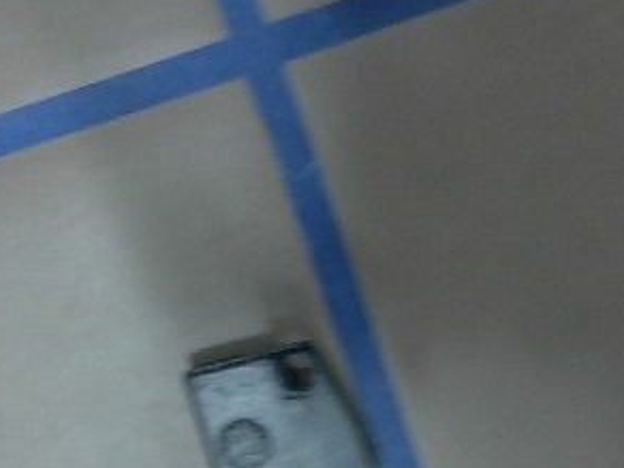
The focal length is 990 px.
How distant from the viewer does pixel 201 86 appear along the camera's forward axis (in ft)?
0.817

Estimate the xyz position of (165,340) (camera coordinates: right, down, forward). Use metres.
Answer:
(-0.038, 0.028, 0.256)

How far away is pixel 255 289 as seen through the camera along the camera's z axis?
25.5cm

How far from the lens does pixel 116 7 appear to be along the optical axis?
247 millimetres

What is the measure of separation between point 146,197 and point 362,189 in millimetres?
55

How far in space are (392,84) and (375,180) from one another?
0.024 metres

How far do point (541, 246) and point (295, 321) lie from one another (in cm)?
6.5

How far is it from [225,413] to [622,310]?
0.105 meters

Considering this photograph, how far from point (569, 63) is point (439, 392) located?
0.289 ft

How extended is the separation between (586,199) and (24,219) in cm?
14.2

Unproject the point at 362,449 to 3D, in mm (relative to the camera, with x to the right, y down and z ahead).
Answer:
(13, 55, 252)

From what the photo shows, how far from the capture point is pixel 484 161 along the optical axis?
25.3 cm

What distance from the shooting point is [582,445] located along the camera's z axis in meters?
0.262

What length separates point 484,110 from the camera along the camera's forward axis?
9.91 inches

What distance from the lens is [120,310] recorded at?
25.4cm

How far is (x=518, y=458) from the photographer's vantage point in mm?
262

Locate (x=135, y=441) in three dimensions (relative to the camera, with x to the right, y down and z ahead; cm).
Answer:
(-4.7, 5.5, 25.8)

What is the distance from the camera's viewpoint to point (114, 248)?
0.829 feet
